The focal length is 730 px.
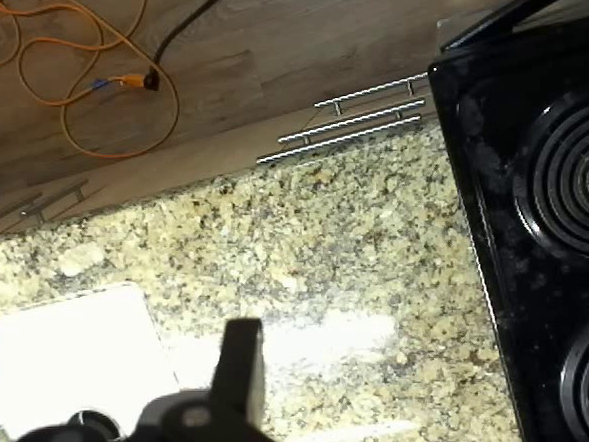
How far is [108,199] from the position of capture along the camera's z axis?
922 mm

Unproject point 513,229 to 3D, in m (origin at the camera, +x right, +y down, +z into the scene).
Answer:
(0.220, 0.009, 0.728)

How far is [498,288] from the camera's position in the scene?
750mm

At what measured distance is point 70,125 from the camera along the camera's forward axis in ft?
5.670

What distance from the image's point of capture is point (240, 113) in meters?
1.628

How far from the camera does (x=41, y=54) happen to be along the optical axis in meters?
1.680

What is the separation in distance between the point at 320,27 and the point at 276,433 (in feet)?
3.039

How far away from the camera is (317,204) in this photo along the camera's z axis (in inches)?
31.59

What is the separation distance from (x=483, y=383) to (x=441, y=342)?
7.2cm

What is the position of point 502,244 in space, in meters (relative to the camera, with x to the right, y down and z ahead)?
(0.211, 0.024, 0.734)

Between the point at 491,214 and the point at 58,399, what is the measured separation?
72.7 cm

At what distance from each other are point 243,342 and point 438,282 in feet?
2.254

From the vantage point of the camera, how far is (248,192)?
0.811m

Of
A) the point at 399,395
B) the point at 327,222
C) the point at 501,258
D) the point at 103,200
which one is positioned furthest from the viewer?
the point at 103,200

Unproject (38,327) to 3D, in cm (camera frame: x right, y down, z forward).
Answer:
(-36.9, 15.5, 107.0)

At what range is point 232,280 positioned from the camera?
0.850 metres

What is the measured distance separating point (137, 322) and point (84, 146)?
2.977 ft

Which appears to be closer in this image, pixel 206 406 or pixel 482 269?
pixel 206 406

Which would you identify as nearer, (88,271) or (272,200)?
(272,200)

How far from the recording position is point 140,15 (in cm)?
162.0

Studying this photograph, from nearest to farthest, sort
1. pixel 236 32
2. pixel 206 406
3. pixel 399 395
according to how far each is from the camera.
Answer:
1. pixel 206 406
2. pixel 399 395
3. pixel 236 32

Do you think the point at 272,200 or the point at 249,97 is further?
the point at 249,97

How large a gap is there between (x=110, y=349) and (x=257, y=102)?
753mm
